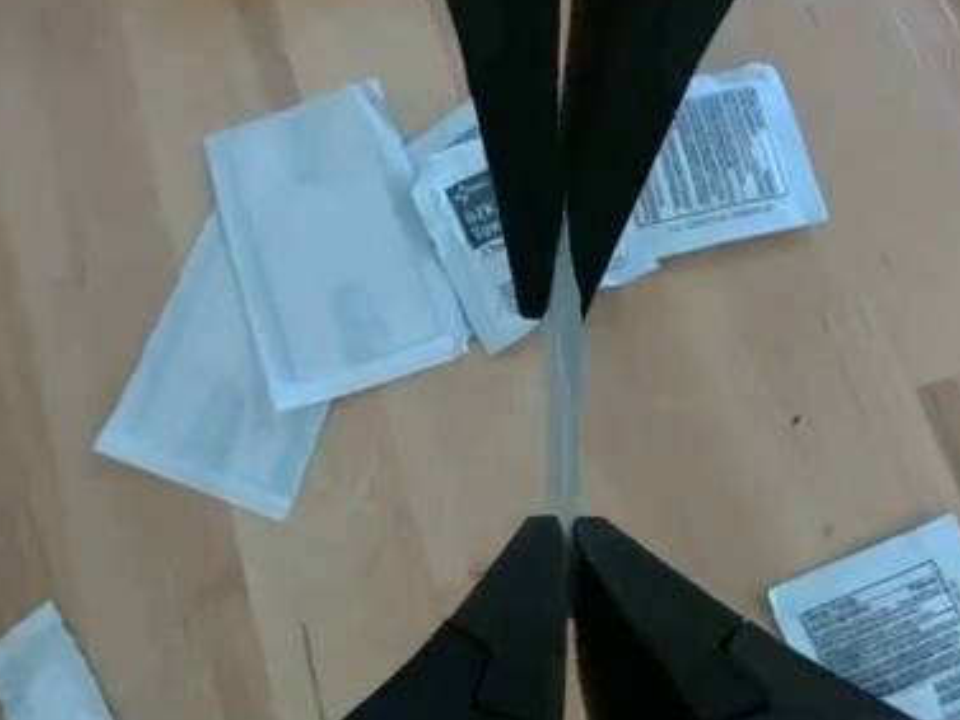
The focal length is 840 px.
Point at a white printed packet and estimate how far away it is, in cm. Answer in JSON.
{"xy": [347, 298], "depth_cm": 22.4}
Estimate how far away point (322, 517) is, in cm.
21.2
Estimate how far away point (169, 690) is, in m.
0.20
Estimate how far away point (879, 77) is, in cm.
22.7
